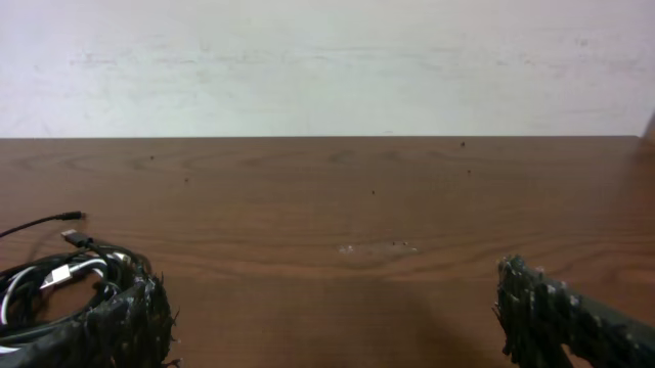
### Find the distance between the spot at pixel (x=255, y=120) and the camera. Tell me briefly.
That's 60.3 cm.

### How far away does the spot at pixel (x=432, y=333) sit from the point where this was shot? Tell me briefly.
About 26.9 cm from the camera.

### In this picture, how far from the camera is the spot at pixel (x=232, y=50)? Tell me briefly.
I'd say 54.5 cm.

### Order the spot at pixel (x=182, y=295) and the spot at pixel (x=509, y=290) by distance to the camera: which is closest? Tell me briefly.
It's the spot at pixel (x=509, y=290).

